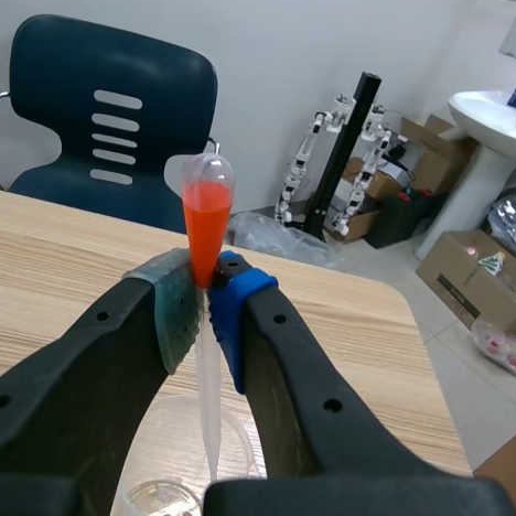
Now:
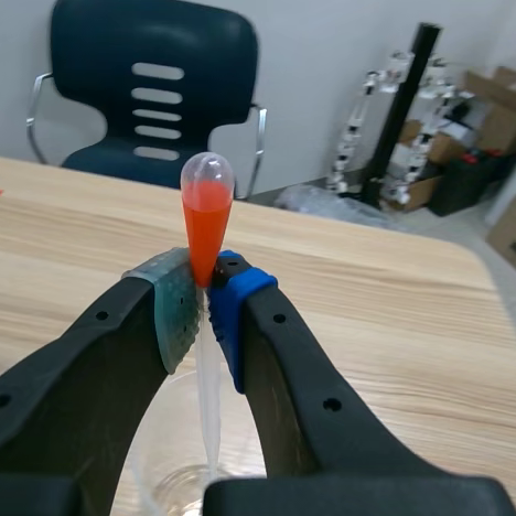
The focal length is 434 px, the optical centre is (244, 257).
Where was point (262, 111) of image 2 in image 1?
[217, 145]
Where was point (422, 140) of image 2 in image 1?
[362, 177]
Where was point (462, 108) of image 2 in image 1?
[398, 150]
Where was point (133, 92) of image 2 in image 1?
[93, 117]
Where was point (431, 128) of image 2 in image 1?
[371, 167]
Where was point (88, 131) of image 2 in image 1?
[42, 151]
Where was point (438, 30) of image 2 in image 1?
[379, 81]
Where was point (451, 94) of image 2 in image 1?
[388, 137]
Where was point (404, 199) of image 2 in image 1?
[344, 230]
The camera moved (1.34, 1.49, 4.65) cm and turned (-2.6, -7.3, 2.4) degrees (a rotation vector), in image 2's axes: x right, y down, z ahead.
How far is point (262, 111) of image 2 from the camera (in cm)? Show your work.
Match in image 1: (217, 145)
Lens distortion: small
Without the rotation = (217, 145) rotated by (2.6, 7.3, -2.4) degrees = (267, 124)
Shift in y = 124 - 111 = 13 px
Pixels from centre = 124 - 257 = -133 px
Depth = (focal length × move down - pixels from centre × move ahead) / shift = (434 × 1.49 - (-133) × 4.65) / 13 = (646.66 - (-618.45)) / 13 = 1265.11 / 13 = 97.3 cm
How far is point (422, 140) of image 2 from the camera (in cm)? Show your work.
Match in image 1: (362, 177)
Lens distortion: small
Without the rotation = (362, 177) rotated by (2.6, 7.3, -2.4) degrees = (421, 146)
Shift in y = 146 - 140 = 6 px, too small to triangulate
Estimated depth ≈ 163.5 cm
